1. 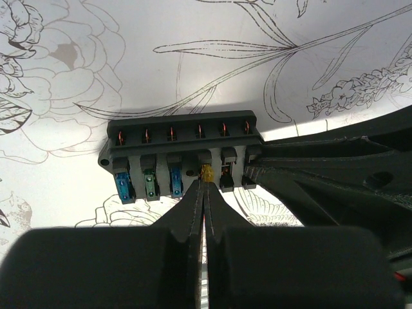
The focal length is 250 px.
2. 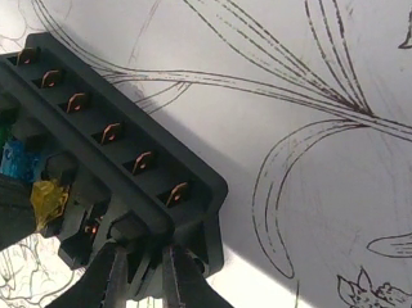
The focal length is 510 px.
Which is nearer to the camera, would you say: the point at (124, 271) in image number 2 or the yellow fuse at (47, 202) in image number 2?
It looks like the point at (124, 271) in image number 2 is nearer.
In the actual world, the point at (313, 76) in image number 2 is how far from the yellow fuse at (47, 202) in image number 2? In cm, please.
Around 8.3 cm, point to point.
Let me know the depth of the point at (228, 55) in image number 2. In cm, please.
It's about 14.1 cm away.
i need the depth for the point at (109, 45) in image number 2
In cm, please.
Depth: 16.8 cm.
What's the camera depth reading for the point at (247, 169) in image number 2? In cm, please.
The point at (247, 169) in image number 2 sits about 14.5 cm away.
